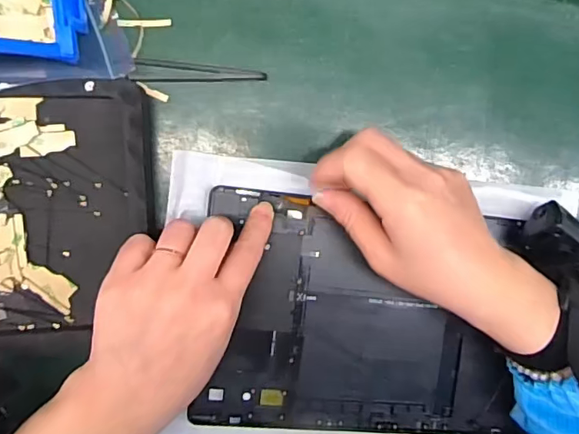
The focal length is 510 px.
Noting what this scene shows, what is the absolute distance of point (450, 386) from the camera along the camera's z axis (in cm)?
34.6

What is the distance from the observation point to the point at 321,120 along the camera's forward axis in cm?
32.6

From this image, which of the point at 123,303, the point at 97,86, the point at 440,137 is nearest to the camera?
the point at 123,303

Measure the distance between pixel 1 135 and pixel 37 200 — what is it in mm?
42

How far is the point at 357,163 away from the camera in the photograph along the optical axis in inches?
10.48

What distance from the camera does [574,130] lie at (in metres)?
0.335

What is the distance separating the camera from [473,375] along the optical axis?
34.5 cm

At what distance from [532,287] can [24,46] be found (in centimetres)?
30.0

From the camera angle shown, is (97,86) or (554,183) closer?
(97,86)

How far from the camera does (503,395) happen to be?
343 millimetres

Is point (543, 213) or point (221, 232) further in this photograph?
point (543, 213)

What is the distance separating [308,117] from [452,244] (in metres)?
0.124

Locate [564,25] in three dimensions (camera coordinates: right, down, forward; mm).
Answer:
(187, -131, 327)

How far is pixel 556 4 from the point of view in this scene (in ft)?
1.068

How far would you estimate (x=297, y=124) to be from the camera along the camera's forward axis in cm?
32.5

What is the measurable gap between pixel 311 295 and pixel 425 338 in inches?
3.37

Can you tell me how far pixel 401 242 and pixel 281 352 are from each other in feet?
0.404

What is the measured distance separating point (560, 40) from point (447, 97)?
89mm

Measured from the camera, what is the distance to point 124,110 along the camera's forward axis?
0.979 ft

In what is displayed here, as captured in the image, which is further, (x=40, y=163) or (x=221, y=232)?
(x=40, y=163)

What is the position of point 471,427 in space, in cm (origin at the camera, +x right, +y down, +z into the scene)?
(12.8, 14.8, 34.5)

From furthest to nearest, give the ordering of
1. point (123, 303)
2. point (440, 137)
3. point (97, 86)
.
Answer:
point (440, 137) > point (97, 86) > point (123, 303)

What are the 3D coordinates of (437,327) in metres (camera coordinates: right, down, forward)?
(0.102, 0.077, 0.341)
